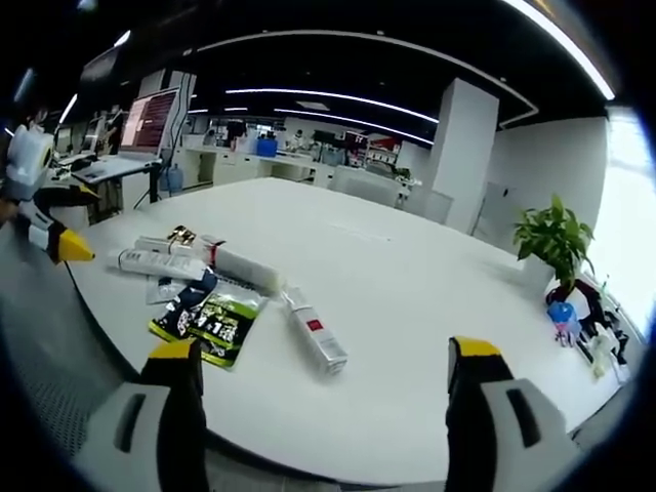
Let me know the depth of the spot at pixel (257, 234). In cm, please. 46.9 cm
Along the optical axis, what's the offset from the spot at pixel (212, 411) to the spot at pixel (440, 198)? In cm, please. 157.8 cm
How far does the camera sit from the spot at pixel (210, 288)? In cm, please. 26.8 cm
Give me the depth of the spot at pixel (408, 364). In cm, please. 22.5 cm
